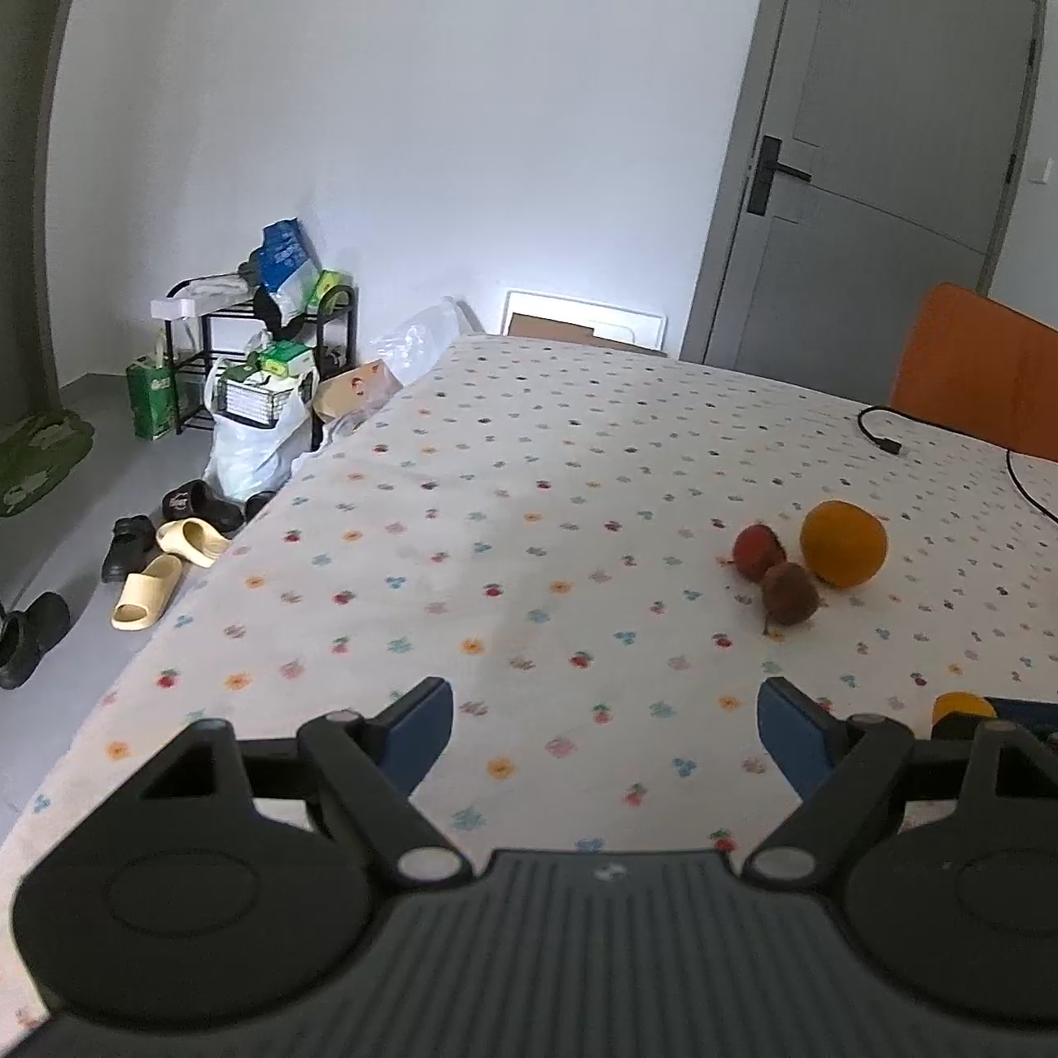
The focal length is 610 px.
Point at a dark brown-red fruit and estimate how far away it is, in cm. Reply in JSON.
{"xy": [757, 548], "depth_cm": 25.6}
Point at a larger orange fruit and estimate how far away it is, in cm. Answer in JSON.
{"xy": [842, 541], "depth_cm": 25.9}
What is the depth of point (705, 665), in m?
0.215
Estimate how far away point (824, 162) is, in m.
1.344
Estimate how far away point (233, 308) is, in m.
1.498
